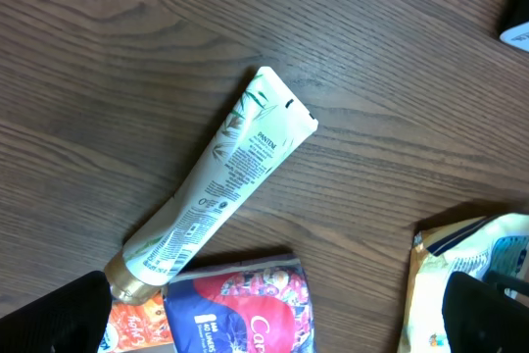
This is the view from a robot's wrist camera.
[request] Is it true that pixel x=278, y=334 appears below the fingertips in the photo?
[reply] Yes.
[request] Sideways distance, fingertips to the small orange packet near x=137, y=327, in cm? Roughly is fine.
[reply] 12 cm to the left, roughly.
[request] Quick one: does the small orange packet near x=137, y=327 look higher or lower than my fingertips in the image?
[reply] In the image, the small orange packet near x=137, y=327 appears lower than the fingertips.
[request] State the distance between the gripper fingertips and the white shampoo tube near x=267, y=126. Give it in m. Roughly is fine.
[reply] About 0.16 m from the white shampoo tube near x=267, y=126.
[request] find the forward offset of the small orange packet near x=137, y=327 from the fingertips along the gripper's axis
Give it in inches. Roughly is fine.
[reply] That'd be 5 in.
